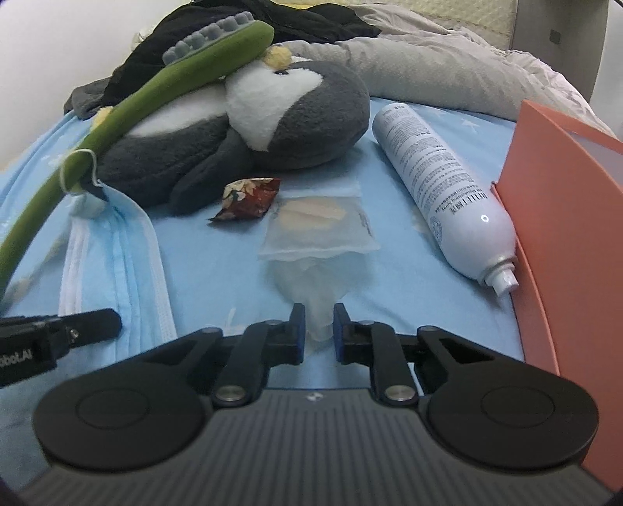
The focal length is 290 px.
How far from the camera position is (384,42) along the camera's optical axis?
1.344 feet

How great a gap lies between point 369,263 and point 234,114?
0.169 meters

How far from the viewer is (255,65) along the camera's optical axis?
226mm

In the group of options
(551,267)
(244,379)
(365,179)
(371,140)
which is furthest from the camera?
(371,140)

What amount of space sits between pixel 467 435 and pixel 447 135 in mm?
389

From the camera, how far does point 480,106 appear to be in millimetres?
396

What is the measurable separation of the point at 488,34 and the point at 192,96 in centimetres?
182.8

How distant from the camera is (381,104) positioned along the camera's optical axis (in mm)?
413

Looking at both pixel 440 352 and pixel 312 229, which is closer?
pixel 440 352

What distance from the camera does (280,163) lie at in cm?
25.1

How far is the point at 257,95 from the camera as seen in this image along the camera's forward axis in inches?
8.65

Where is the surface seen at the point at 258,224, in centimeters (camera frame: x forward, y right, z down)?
(23.4, -4.8, -1.4)

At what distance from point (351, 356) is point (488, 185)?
263 millimetres

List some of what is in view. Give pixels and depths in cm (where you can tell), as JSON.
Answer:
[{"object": "orange box", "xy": [565, 218], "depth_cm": 12.4}, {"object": "clear plastic bag", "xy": [317, 249]}]

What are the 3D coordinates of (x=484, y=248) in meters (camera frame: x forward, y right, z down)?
(0.169, 0.111, 0.005)

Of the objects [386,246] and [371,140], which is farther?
[371,140]

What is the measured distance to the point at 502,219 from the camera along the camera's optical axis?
0.556 feet

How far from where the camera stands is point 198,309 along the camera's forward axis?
0.176 meters
